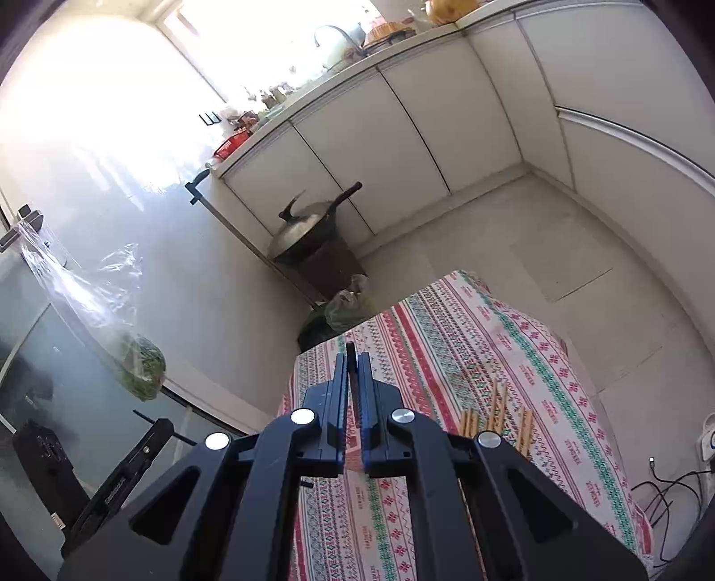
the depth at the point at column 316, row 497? 0.389 metres
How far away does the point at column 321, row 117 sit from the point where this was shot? 0.917 metres
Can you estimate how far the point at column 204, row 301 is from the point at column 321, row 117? 0.808 metres
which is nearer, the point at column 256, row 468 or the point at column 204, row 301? the point at column 256, row 468
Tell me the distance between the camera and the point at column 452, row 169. 1.057 metres
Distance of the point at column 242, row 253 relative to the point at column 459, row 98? 1.085 metres
